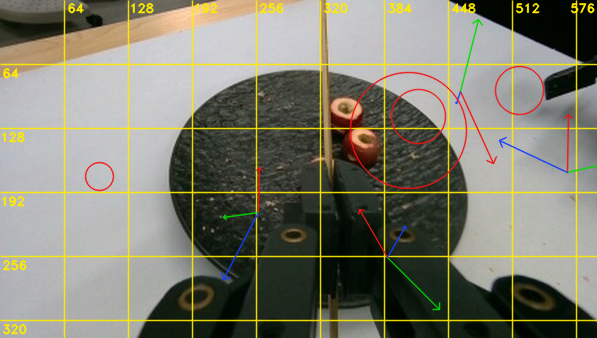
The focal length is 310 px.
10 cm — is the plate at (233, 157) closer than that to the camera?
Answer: no
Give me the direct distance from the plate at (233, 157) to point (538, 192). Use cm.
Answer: 25.0 cm
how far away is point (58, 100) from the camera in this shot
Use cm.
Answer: 26.4 cm
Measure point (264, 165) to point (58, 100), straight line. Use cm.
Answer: 19.6 cm
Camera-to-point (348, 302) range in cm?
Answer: 16.3 cm
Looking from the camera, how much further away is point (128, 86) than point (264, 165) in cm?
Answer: 5.8 cm
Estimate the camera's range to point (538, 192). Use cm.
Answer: 25.1 cm
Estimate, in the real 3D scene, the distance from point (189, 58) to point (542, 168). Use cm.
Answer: 35.4 cm
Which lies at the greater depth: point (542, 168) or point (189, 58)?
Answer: point (189, 58)
